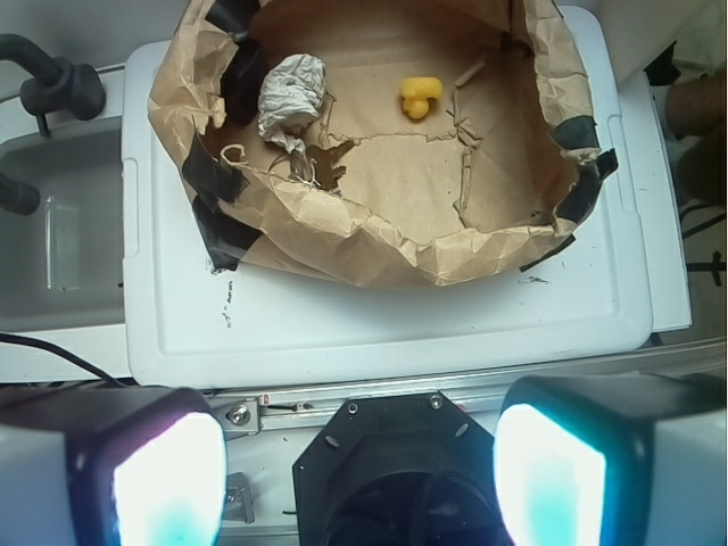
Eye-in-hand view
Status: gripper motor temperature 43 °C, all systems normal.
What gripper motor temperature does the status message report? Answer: 43 °C
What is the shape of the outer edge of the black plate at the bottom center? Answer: angular, like part of an octagon
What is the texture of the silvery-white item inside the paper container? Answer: crumpled and wrinkled
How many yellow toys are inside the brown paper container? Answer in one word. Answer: One
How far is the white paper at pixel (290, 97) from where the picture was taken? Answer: 253 millimetres
